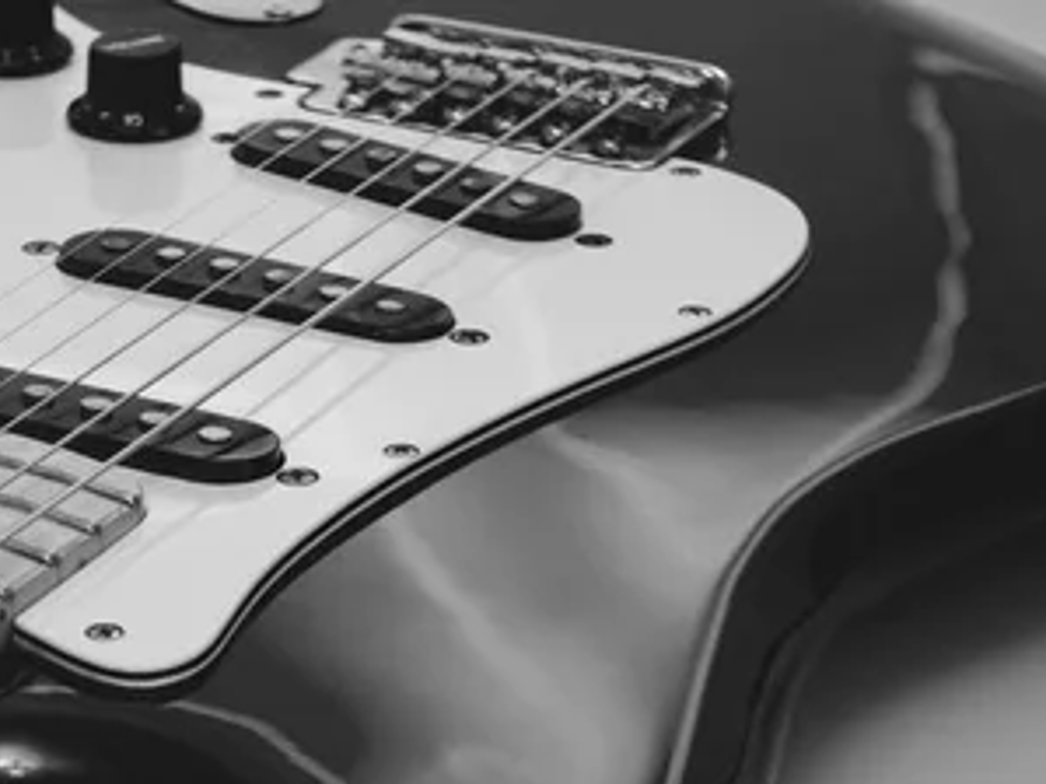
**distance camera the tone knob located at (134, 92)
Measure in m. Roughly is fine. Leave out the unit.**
0.76

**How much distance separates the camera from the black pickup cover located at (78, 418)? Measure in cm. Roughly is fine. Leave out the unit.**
64

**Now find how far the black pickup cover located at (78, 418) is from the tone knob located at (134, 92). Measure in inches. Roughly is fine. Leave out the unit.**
6

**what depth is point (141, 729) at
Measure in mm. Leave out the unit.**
573

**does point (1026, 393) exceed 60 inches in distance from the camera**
No.

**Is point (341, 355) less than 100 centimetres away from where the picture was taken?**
Yes.

